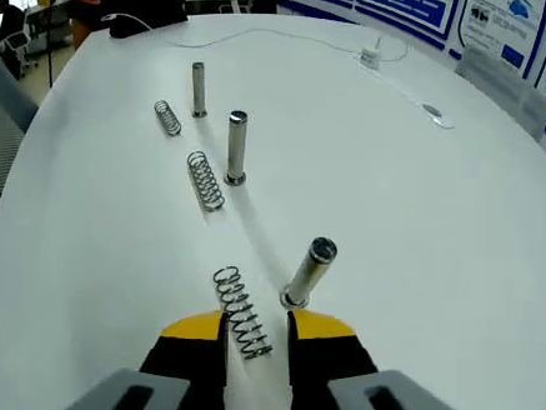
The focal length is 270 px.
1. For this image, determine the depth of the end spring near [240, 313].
5.4 inches
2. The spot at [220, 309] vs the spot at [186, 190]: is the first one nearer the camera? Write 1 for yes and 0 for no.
1
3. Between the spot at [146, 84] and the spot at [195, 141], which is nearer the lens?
The spot at [195, 141]
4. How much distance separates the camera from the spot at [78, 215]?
6.1 inches
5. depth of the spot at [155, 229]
6.4 inches
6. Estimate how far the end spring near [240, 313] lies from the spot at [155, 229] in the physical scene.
3.1 inches
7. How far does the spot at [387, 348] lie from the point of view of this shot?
5.1 inches
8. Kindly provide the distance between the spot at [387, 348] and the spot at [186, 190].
6.8 inches
